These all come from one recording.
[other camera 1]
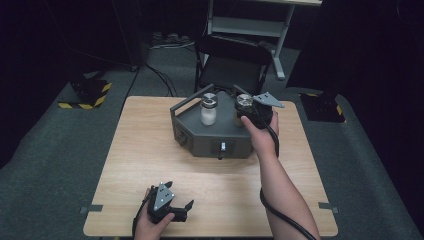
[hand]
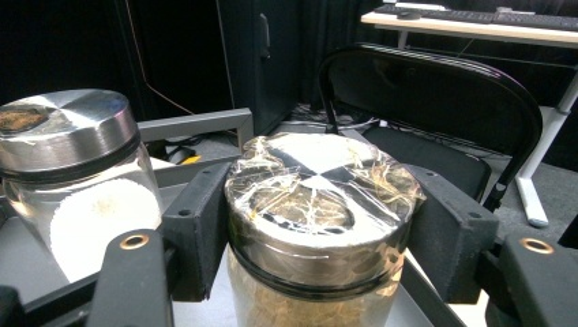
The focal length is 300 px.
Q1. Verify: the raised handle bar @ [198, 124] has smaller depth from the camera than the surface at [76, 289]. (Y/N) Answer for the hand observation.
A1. N

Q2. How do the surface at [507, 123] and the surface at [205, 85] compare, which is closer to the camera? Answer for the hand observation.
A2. the surface at [507, 123]

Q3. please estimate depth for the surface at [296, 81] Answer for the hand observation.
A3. about 2.152 meters

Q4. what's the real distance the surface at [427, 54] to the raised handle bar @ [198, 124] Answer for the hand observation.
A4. about 0.488 meters

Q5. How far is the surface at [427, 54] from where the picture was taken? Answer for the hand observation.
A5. about 0.551 meters

